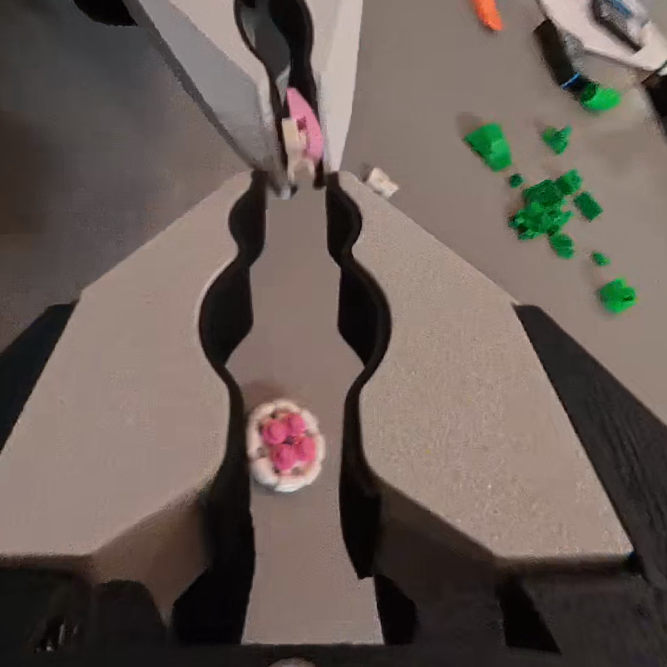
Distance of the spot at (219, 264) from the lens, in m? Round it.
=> ~0.10 m
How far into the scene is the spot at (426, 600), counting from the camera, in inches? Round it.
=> ~3 in
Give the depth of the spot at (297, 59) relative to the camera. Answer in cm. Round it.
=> ~15 cm
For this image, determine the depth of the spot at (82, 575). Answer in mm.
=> ~66 mm
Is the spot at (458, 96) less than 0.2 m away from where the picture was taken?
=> nope
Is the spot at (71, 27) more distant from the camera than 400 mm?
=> nope
